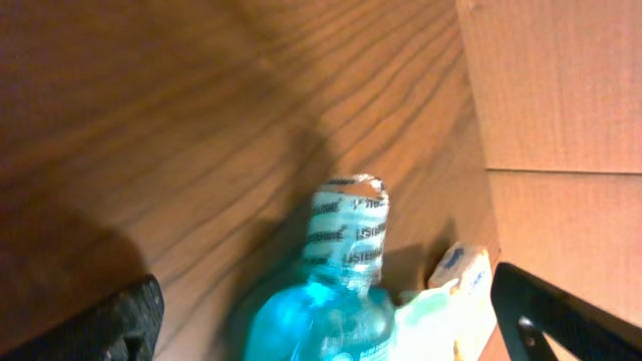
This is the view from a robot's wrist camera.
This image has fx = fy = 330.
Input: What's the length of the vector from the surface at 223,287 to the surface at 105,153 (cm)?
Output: 6 cm
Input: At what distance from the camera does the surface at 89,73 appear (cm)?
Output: 9 cm
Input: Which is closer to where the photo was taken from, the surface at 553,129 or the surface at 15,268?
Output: the surface at 15,268
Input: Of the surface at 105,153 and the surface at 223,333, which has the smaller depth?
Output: the surface at 105,153
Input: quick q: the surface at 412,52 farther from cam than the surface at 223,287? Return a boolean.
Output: true
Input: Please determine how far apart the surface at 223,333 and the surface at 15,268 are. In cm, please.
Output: 7 cm
